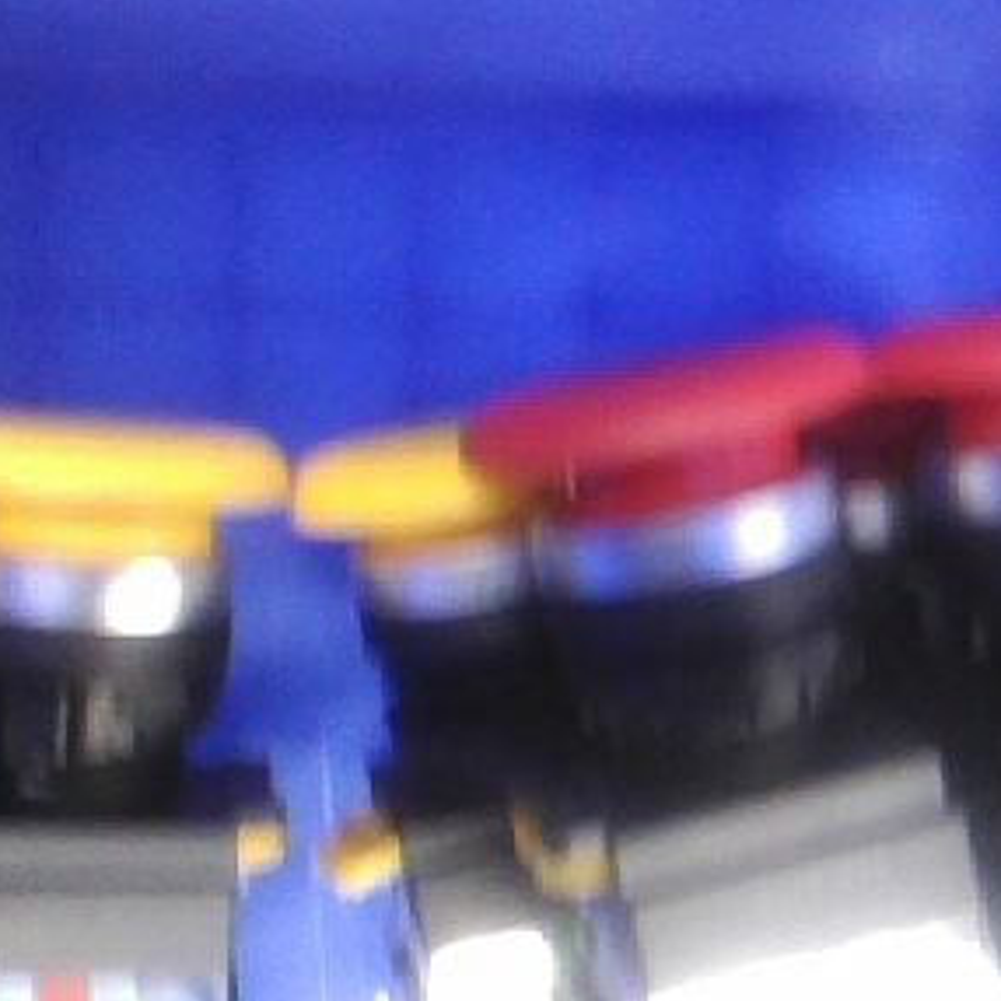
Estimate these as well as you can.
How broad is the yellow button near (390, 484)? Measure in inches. 0.4 in.
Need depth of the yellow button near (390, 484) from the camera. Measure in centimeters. 17.0 cm.
